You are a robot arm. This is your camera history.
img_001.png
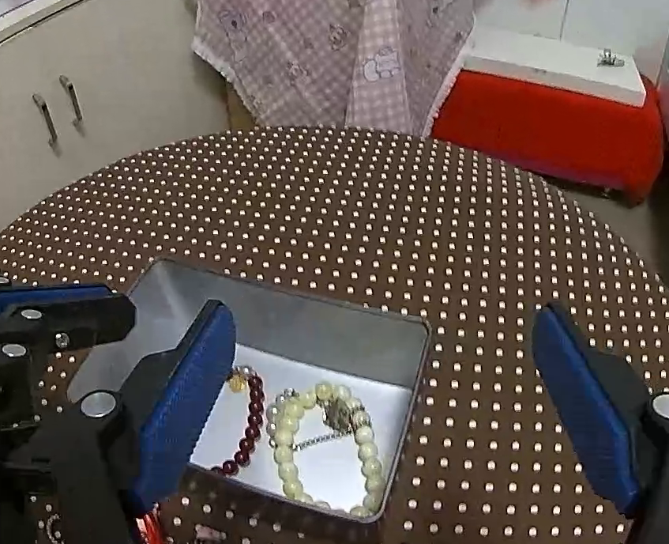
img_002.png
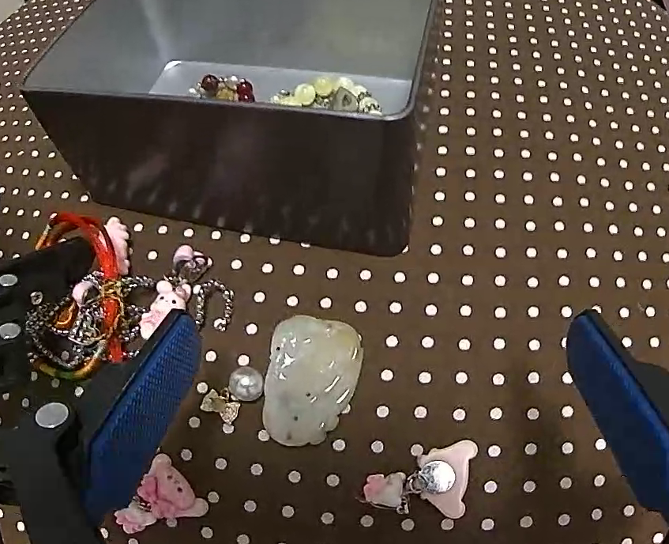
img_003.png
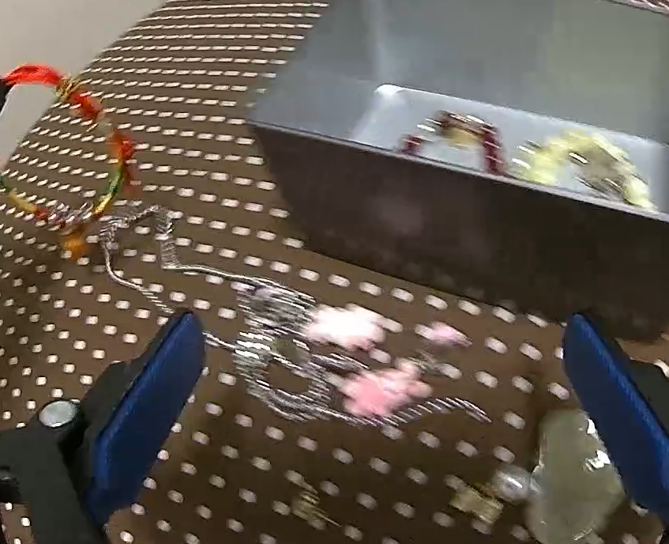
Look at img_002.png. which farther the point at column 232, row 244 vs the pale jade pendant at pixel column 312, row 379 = the point at column 232, row 244
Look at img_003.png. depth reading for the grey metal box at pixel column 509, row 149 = 7.4 inches
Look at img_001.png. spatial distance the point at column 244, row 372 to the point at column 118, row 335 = 4.0 inches
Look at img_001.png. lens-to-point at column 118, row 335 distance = 6.9 inches
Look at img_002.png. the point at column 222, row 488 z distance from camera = 5.6 inches
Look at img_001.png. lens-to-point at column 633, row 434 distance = 2.7 inches
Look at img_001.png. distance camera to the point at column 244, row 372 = 10.5 inches
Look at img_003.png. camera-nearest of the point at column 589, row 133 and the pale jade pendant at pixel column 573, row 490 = the pale jade pendant at pixel column 573, row 490
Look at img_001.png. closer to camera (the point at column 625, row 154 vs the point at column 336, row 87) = the point at column 336, row 87
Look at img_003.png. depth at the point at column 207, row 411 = 6.5 inches
